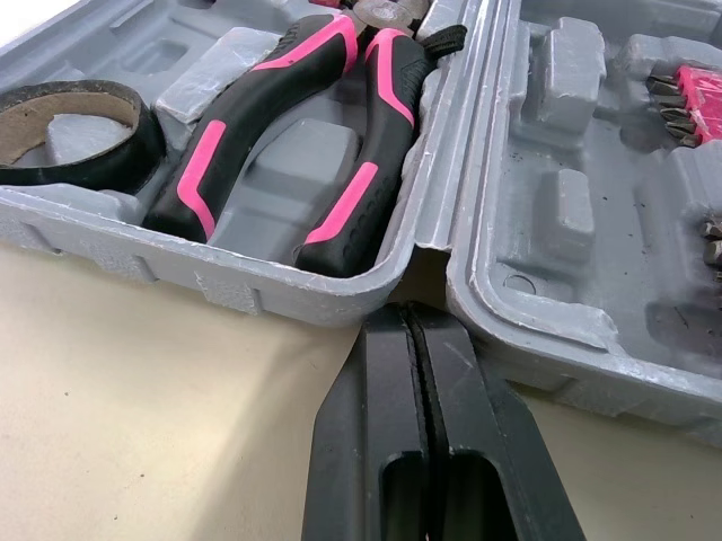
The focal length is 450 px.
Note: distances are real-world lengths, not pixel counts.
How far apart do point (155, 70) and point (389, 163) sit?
0.089 meters

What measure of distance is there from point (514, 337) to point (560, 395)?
18 mm

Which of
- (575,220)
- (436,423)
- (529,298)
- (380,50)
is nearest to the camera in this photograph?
(436,423)

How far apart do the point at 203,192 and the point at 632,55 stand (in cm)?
15.4

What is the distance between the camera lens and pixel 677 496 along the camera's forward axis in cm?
8.2

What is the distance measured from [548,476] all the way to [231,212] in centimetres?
9.0

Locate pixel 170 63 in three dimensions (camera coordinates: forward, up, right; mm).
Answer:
(146, 70, -65)

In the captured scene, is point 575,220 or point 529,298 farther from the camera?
point 575,220

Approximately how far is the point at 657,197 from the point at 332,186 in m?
0.089

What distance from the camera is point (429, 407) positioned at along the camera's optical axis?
6.3cm

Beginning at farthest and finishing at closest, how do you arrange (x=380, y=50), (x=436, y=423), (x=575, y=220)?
(x=380, y=50), (x=575, y=220), (x=436, y=423)

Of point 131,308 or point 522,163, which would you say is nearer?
point 131,308

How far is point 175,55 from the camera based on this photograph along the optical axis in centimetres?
14.6

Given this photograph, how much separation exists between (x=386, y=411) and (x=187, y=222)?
0.196 feet

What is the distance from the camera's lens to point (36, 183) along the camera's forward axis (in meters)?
0.098

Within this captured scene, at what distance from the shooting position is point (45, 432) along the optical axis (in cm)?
8.4

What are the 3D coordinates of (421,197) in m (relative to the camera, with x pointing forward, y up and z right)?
(0.095, 0.016, 0.012)

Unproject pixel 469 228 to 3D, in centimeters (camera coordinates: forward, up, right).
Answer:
(9.2, 0.9, 2.1)

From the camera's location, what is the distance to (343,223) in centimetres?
9.3

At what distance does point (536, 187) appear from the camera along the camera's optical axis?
12.4 cm

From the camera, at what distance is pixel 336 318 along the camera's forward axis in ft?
0.291

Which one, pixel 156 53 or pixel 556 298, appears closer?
pixel 556 298

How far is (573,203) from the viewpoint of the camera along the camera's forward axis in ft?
0.365
